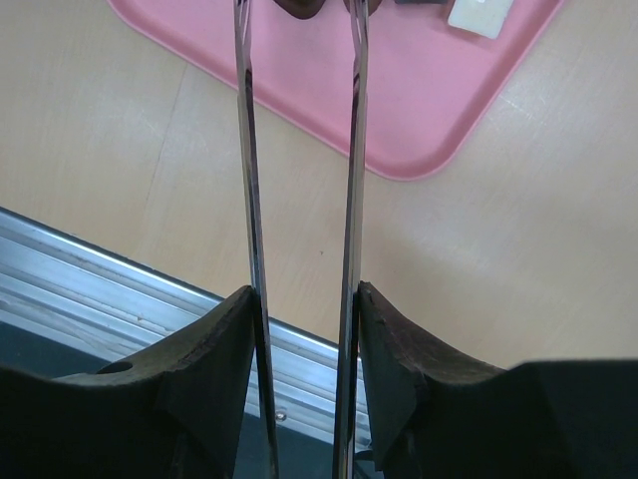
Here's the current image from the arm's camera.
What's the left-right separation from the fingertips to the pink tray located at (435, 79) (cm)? Maybe 7.0 centimetres right.
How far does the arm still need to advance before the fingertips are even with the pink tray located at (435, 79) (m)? I'd say 0.129 metres.
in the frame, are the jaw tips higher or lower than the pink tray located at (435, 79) The jaw tips are lower in the frame.
